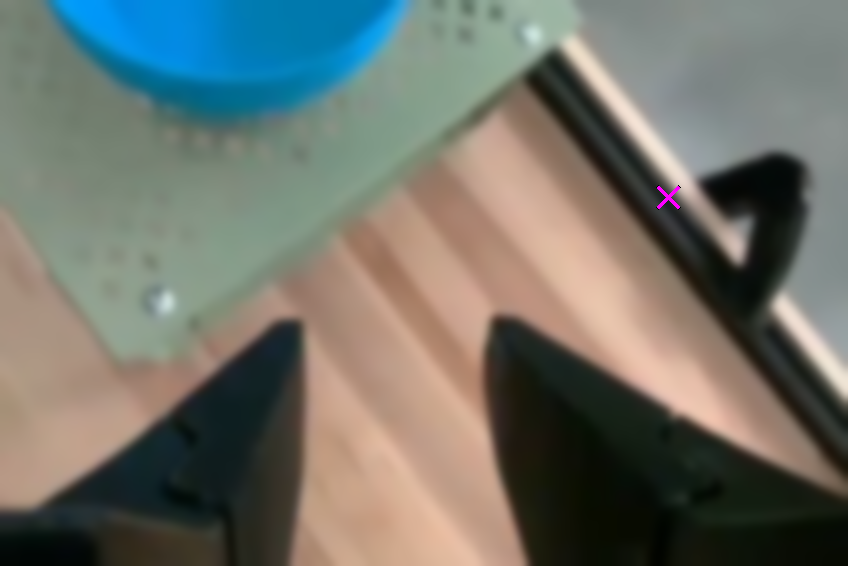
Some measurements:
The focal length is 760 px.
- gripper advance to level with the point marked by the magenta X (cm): 29.9
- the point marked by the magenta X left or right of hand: right
